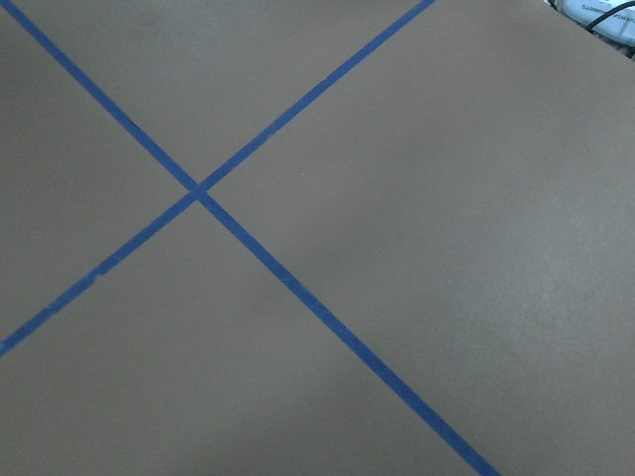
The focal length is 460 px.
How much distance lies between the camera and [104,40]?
445mm

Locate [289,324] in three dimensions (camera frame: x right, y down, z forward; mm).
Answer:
(-22, 67, 348)

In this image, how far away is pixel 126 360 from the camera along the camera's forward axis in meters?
0.34

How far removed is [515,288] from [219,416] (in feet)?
0.80

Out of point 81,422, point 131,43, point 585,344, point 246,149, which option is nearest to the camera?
point 81,422

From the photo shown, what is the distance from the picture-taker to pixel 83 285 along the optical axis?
1.163 ft

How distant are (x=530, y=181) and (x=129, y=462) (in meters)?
0.38

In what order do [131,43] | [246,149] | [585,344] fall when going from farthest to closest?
[131,43], [246,149], [585,344]

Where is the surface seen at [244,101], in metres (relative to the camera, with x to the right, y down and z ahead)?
(-0.068, -0.124, 0.423)

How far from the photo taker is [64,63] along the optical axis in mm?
433

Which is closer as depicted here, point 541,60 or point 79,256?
point 79,256

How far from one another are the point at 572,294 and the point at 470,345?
0.10 m

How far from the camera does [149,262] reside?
36.3cm

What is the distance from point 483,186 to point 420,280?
4.12 inches

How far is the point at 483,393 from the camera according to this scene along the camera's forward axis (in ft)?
1.09

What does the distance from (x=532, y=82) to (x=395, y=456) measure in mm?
359

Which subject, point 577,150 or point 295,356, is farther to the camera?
point 577,150

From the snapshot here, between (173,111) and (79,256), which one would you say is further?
(173,111)

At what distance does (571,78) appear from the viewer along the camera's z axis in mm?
444

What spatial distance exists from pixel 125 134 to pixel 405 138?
0.817 ft

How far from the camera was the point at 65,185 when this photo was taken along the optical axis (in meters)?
0.39

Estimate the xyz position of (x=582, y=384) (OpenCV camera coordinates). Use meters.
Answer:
(0.195, 0.109, 0.338)

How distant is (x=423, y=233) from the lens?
379 mm
